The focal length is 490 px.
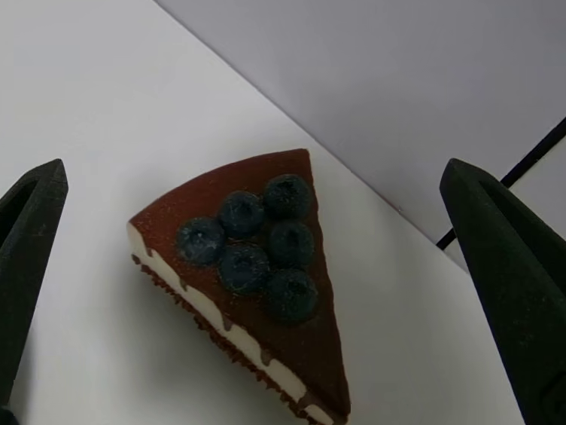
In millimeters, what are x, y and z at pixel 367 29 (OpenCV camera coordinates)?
(29, -64, 175)

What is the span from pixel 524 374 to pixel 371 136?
0.130m

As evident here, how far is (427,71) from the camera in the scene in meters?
0.170

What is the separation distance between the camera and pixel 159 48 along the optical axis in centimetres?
25.9

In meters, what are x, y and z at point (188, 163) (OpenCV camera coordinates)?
(-0.045, -0.023, 0.229)

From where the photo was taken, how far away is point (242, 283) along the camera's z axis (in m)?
0.148

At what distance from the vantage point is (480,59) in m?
0.154

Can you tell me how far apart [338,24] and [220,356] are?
13.5 cm

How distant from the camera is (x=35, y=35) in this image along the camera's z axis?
24.8 centimetres

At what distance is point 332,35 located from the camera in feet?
0.618

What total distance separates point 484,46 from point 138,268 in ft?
0.493

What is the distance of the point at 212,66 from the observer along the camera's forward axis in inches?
10.23

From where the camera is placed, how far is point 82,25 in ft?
0.839

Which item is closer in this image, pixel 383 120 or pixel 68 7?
pixel 383 120

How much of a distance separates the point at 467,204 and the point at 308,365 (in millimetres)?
63

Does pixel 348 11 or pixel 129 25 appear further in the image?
pixel 129 25

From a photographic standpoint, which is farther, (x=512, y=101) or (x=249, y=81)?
(x=249, y=81)

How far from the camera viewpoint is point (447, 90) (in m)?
0.170

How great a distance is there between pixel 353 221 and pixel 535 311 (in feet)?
0.475

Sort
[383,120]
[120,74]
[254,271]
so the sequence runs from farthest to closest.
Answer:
1. [120,74]
2. [383,120]
3. [254,271]

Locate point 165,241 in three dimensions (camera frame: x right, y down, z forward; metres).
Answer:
(-0.038, 0.009, 0.154)

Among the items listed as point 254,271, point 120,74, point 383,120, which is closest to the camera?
point 254,271

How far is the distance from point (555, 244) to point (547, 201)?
0.080m
